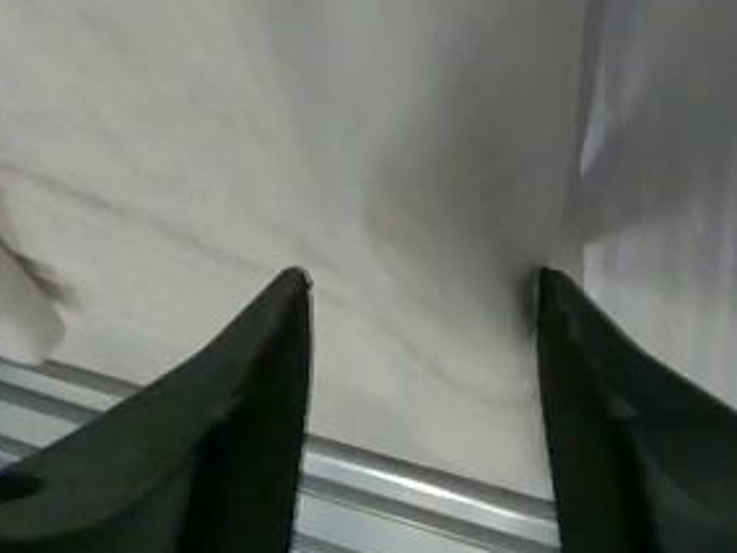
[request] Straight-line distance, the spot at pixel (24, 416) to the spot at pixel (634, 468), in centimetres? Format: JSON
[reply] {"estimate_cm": 23.9}
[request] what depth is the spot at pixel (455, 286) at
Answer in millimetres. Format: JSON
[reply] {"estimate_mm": 169}
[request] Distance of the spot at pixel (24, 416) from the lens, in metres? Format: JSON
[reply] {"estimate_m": 0.289}
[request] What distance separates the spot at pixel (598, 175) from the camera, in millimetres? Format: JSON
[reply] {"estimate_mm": 141}
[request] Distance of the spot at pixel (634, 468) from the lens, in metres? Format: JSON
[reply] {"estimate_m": 0.080}
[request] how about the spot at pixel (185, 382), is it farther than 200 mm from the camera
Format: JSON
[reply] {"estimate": false}
